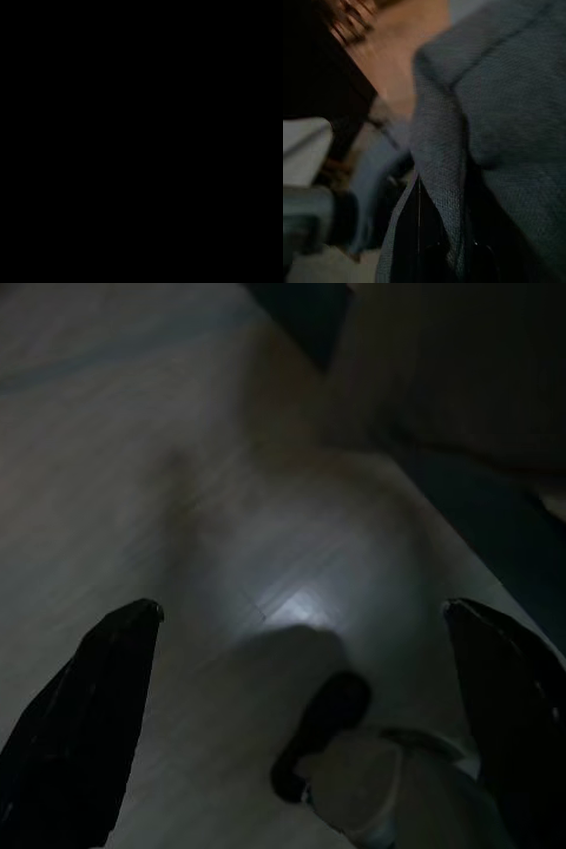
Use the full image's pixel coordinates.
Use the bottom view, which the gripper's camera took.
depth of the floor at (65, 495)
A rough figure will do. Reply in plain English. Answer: The distance from the camera to the floor at (65, 495) is 67 cm.
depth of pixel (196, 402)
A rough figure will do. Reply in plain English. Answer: The distance from the camera to pixel (196, 402) is 67 cm.
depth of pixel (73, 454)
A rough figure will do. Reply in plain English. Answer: The distance from the camera to pixel (73, 454) is 67 cm.
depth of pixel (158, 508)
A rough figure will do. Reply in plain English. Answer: The distance from the camera to pixel (158, 508) is 68 cm.
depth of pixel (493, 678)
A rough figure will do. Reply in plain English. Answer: The distance from the camera to pixel (493, 678) is 9 cm.
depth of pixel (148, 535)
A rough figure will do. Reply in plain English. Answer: The distance from the camera to pixel (148, 535) is 67 cm.
